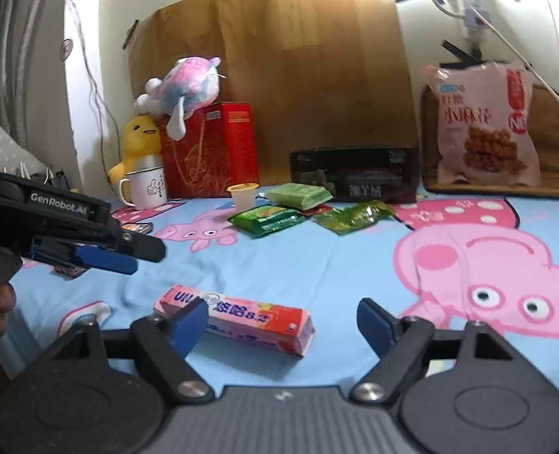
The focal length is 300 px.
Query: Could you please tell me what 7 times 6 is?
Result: 42
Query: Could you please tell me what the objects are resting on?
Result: A table with a light blue, pink-patterned cover
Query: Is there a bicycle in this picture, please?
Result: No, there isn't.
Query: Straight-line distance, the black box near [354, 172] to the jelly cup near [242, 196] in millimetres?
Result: 171mm
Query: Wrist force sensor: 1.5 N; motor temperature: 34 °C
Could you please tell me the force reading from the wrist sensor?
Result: 1.5 N
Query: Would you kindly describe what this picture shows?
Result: A black gripper reaches over a patterned table holding a pink packet, green packs, a white mug, a red box, a plush toy, a black box and a pink bag.
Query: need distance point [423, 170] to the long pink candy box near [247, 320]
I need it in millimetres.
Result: 532mm
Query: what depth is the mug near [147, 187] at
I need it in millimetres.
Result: 598mm
